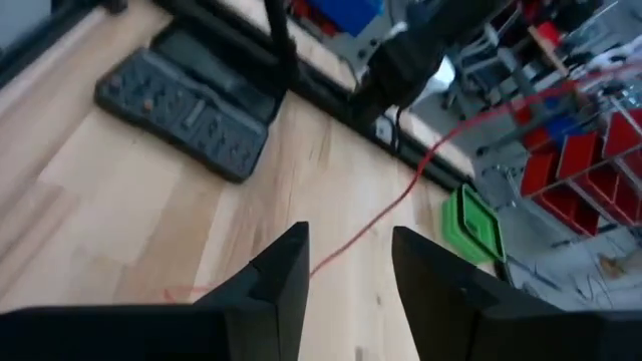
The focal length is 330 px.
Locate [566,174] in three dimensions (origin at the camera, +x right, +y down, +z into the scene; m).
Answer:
(1.933, -0.057, 2.555)

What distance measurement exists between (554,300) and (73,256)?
338.3 cm

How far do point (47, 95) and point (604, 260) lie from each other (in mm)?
5064

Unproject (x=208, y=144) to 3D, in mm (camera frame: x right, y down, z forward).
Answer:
(-114, -37, 322)

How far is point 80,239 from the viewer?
9.15 inches

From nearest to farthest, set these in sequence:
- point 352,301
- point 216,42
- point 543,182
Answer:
1. point 352,301
2. point 216,42
3. point 543,182

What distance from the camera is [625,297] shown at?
3580 millimetres

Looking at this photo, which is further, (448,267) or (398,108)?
(398,108)

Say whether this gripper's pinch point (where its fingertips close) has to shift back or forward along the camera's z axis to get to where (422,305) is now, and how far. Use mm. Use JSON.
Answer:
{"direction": "back", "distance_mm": 28}

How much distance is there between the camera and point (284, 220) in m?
0.357

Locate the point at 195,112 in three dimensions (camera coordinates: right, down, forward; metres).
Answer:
(-0.129, -0.070, 0.327)

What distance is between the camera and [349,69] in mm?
631

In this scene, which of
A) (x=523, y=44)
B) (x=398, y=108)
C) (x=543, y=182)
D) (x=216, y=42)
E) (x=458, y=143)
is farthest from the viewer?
(x=523, y=44)

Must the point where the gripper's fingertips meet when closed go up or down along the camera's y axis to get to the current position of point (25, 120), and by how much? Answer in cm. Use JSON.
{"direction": "up", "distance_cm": 6.6}

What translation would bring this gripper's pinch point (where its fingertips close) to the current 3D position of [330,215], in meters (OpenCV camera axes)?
(-0.001, 0.023, 0.297)

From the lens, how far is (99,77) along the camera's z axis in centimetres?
30.3

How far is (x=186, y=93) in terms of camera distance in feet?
1.093

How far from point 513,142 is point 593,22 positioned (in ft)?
5.975

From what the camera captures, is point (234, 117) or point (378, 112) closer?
point (234, 117)

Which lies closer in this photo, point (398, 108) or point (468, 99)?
point (398, 108)

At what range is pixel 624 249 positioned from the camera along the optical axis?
3.947 metres

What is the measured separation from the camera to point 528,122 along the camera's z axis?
3.047 metres

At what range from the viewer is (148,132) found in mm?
306

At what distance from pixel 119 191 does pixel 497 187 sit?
333.8cm

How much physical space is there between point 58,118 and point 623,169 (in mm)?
3282

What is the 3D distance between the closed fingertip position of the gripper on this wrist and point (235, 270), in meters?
0.215

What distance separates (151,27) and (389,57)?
11.82 inches
